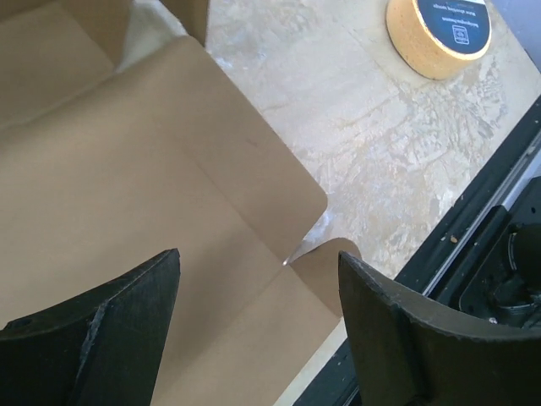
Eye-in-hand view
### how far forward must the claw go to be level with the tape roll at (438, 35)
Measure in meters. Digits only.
0.234

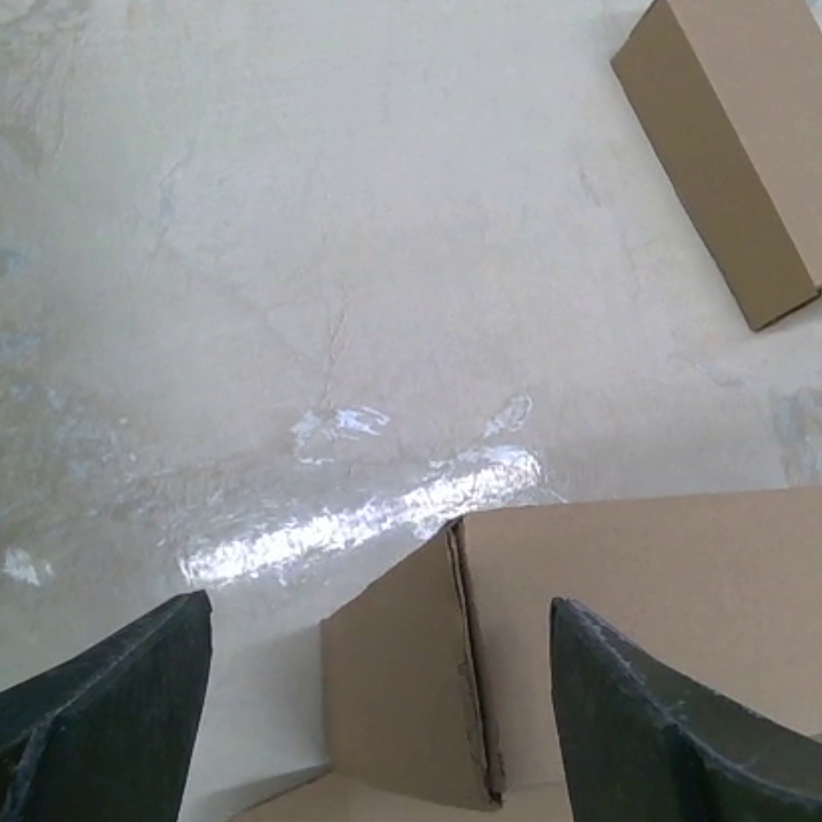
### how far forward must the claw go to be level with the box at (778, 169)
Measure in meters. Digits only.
0.303

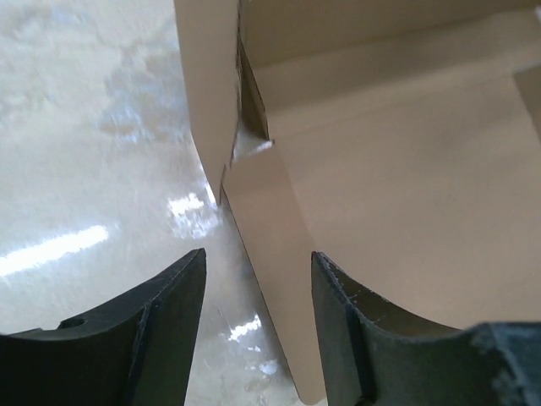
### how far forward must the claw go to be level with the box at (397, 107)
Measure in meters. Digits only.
0.162

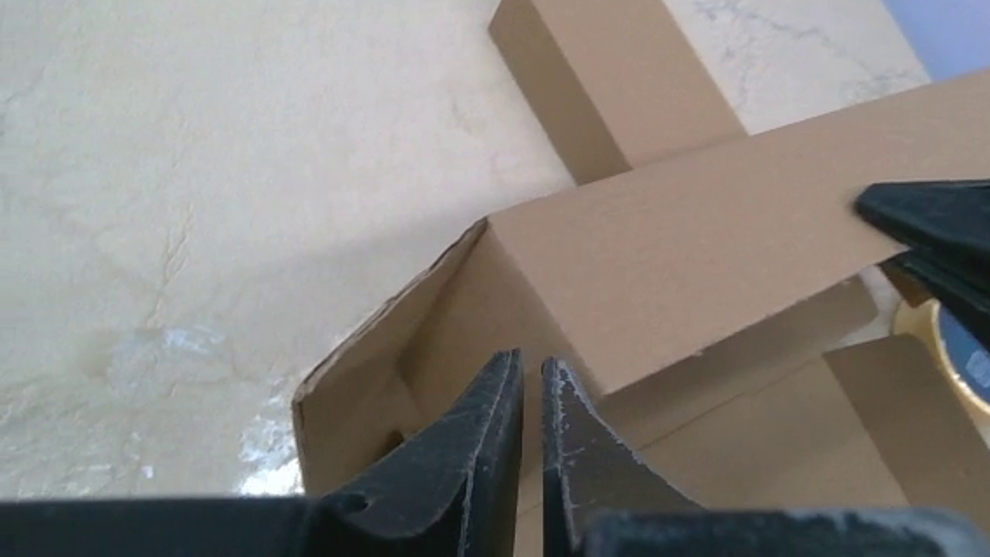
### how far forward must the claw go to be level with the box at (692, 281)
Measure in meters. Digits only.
0.030

